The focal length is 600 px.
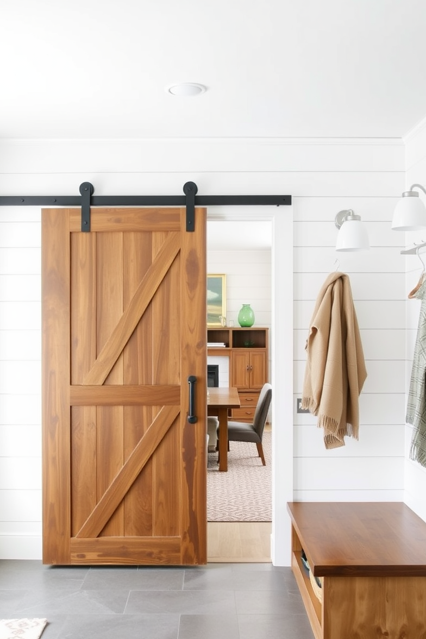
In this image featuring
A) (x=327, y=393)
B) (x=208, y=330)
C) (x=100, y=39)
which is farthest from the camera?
(x=208, y=330)

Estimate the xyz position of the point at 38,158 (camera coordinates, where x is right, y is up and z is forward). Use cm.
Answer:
(-104, 95, 360)

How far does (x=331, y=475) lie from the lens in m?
3.51

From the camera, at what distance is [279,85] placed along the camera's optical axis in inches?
113

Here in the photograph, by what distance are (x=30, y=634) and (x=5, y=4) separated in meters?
2.57

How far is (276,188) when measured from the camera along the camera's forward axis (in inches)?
141

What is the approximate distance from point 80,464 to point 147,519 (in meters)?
0.50

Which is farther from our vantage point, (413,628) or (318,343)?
(318,343)

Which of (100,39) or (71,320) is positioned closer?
(100,39)

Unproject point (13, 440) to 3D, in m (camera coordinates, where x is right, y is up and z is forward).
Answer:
(-1.20, -0.73, 3.56)

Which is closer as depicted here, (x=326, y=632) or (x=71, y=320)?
(x=326, y=632)

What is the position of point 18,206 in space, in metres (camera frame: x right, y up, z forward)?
(-1.16, 0.67, 3.59)

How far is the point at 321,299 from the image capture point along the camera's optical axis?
3.33 metres

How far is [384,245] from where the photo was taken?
140 inches

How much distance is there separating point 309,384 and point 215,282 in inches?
218

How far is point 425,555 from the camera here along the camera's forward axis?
2.58 meters

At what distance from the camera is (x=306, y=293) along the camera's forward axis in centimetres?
355

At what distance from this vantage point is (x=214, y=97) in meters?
3.00

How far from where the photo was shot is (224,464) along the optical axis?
5794 mm

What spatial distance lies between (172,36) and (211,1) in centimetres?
29

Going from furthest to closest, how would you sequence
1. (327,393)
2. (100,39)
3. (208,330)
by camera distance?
(208,330), (327,393), (100,39)

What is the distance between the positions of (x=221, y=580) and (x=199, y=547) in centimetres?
22

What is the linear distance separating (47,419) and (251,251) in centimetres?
588
